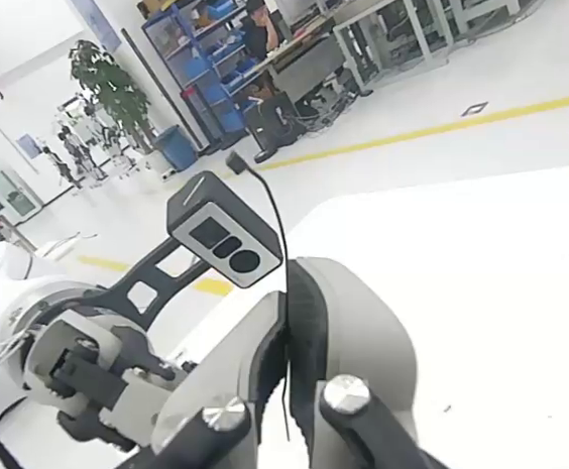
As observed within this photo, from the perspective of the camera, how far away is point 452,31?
3.955 m

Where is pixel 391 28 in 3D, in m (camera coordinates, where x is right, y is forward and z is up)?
(0.980, 4.363, 1.830)

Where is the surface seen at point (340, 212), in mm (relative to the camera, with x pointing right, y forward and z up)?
(100, 820, 31)

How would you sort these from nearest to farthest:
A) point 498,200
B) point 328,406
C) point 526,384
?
point 328,406, point 526,384, point 498,200

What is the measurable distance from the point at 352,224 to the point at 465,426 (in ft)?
1.448

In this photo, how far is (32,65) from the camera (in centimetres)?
700.4

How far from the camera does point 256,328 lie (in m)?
0.111

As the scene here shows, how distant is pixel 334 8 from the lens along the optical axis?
4392 millimetres

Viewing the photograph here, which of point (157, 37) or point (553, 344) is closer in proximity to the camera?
point (553, 344)

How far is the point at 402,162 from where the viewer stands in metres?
2.652

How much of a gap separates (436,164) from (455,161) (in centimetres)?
12.4

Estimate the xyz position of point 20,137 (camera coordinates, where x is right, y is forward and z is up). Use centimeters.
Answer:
(-396.4, 695.1, 138.3)

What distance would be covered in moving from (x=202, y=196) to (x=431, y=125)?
9.299 feet

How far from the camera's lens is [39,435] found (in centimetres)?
218.8

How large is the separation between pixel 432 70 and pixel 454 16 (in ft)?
1.354

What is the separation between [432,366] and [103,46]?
6274 mm

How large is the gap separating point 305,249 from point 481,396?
0.437 m

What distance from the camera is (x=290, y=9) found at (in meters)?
4.272

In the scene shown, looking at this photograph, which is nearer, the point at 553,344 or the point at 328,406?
the point at 328,406

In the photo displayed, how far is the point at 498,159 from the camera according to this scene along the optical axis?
6.794ft

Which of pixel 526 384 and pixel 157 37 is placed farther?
pixel 157 37

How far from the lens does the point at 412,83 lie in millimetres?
3826

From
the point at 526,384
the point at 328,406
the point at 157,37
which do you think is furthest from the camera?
the point at 157,37
